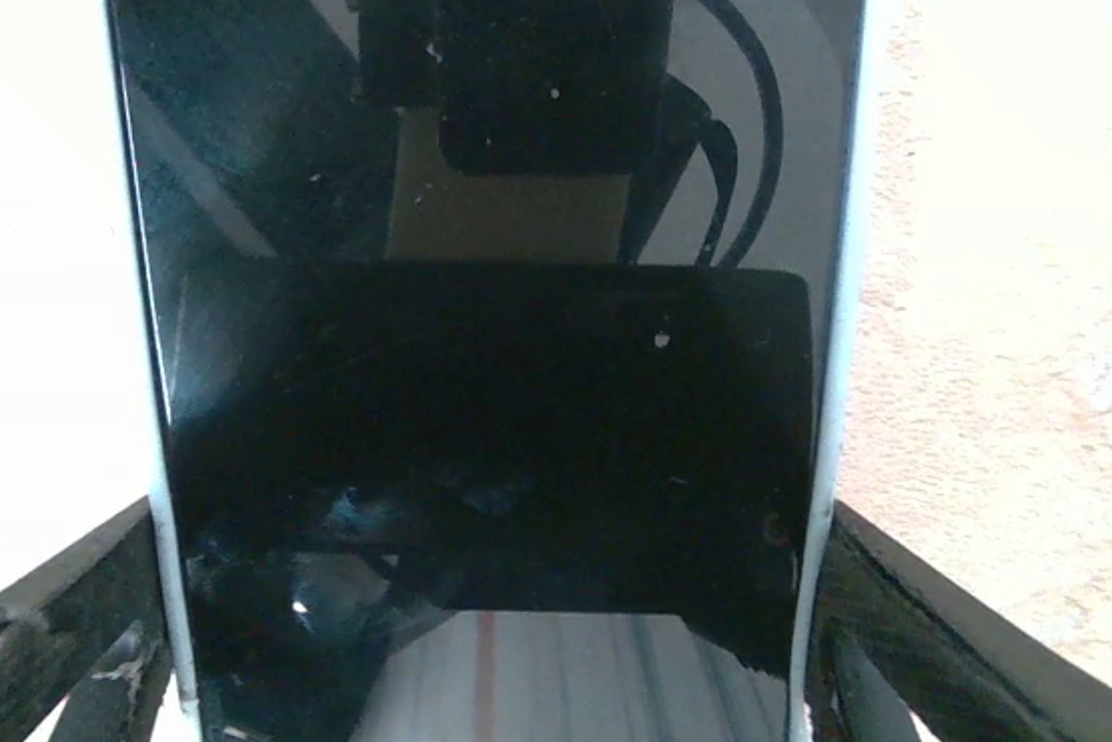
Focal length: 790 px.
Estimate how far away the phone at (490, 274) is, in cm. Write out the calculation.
Real size ≈ 6.8 cm
Edges: (145, 274), (834, 274)
Apparent size = 834 - 145 = 689 px
Depth = focal length · real size / apparent size = 790 · 6.8 / 689 = 7.8 cm
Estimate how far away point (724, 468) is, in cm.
8.2
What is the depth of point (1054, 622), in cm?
9.8
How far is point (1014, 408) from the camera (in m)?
0.09
